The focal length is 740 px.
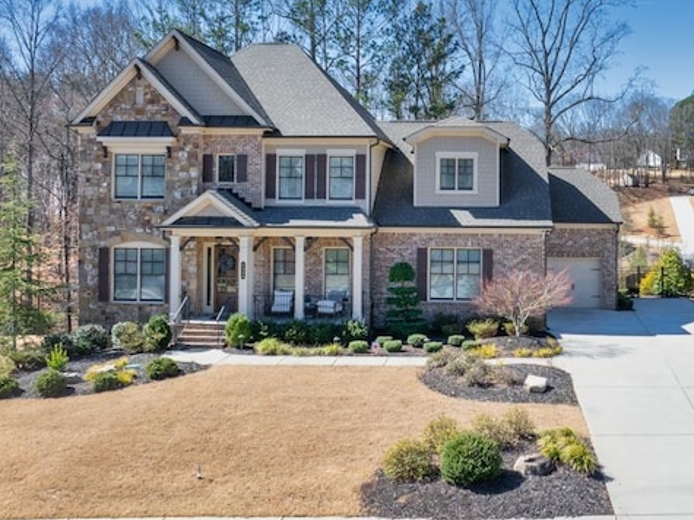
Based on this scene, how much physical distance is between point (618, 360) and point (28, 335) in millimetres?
16195

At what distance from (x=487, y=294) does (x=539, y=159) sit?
675 cm

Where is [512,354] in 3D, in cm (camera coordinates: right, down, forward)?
(436, 248, 1973)

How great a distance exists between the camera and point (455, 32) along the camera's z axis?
139 feet

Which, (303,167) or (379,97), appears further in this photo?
(379,97)

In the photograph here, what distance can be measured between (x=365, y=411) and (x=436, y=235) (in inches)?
396

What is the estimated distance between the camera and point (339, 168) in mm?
23966

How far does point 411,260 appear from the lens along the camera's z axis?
937 inches

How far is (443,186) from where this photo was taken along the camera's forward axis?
2444 cm

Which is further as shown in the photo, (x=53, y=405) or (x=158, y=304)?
(x=158, y=304)

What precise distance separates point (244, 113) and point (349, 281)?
6388 mm

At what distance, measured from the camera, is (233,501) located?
10.8m

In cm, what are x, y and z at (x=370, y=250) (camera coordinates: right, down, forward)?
(75, -31, 2381)

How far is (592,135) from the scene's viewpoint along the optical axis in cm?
7634

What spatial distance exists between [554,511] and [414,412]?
15.2ft

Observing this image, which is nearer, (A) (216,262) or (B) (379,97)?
(A) (216,262)

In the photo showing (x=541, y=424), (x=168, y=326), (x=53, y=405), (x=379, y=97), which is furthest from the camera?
(x=379, y=97)

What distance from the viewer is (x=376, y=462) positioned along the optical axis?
39.3 feet

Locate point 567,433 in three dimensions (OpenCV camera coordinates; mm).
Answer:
(3545, 2778, 12076)

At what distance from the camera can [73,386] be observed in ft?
57.1

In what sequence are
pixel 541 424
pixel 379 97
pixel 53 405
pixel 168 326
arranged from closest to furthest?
pixel 541 424, pixel 53 405, pixel 168 326, pixel 379 97

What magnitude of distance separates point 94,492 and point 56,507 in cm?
59

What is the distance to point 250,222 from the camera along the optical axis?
2202 centimetres
